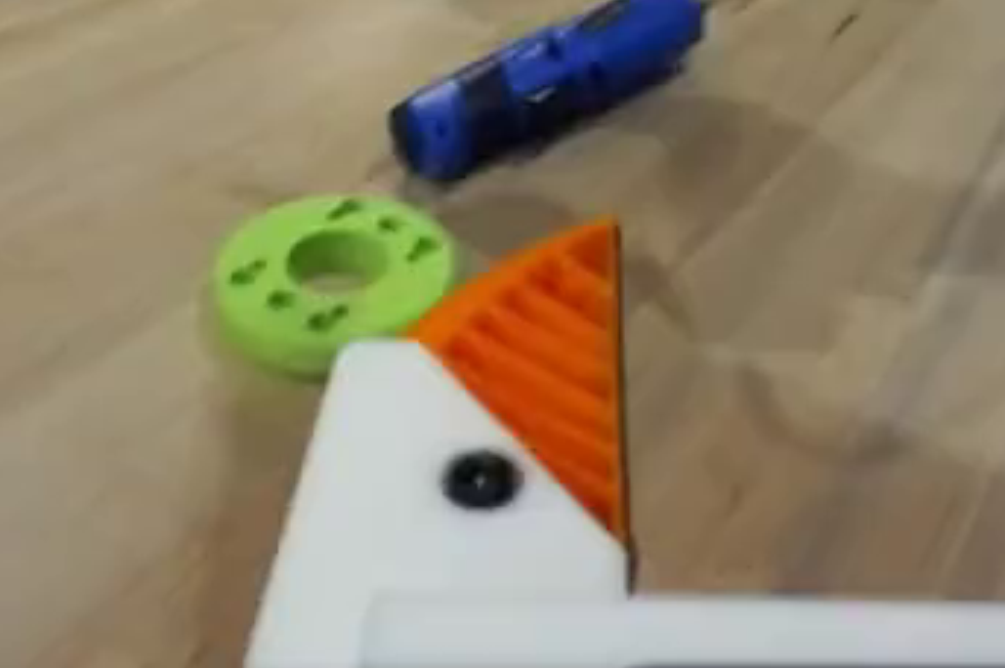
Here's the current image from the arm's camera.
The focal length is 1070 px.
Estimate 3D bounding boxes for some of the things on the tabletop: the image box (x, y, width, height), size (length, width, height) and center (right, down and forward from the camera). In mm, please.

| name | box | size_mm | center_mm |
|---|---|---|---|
| green plastic ring | [211, 196, 246, 179] | [84, 77, 21] | [-64, -17, 410] |

